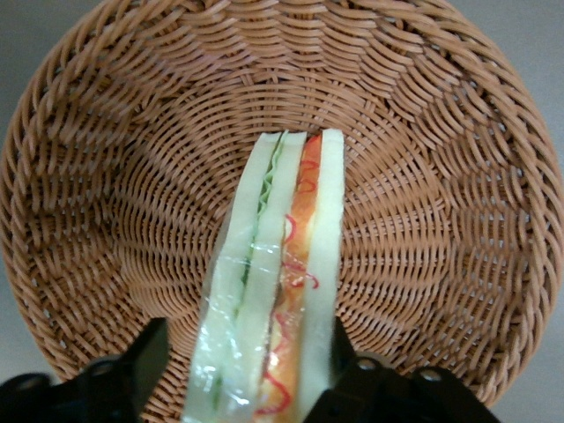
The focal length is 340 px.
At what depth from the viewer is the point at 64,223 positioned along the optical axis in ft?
0.678

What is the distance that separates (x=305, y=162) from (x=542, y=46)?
146 millimetres

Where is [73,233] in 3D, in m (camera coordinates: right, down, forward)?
(-0.131, 0.011, 0.211)

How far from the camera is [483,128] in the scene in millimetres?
165

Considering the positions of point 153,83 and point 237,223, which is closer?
point 237,223

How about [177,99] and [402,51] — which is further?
[177,99]

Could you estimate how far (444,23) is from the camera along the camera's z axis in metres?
0.146

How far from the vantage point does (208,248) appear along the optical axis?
229mm

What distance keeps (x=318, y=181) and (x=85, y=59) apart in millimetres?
126

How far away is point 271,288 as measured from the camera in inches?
5.52

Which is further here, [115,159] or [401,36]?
[115,159]

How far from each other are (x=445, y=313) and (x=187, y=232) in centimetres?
17.5

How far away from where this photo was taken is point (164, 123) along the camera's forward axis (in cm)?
21.1

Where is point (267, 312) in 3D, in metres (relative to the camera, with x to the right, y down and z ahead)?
(-0.007, 0.039, 0.137)

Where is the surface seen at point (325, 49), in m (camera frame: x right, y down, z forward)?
(0.022, -0.088, 0.180)

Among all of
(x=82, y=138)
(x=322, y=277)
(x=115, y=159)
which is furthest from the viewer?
(x=115, y=159)

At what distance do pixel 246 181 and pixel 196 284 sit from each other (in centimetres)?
9.9

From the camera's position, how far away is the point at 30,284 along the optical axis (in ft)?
0.634

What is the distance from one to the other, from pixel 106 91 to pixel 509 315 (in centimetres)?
24.7

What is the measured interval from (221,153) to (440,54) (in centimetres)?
13.0

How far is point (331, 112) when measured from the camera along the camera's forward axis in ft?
0.657

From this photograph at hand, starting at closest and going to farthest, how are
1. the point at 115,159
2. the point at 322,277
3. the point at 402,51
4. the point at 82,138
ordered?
the point at 322,277, the point at 402,51, the point at 82,138, the point at 115,159

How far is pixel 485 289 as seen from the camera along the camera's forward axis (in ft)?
0.633
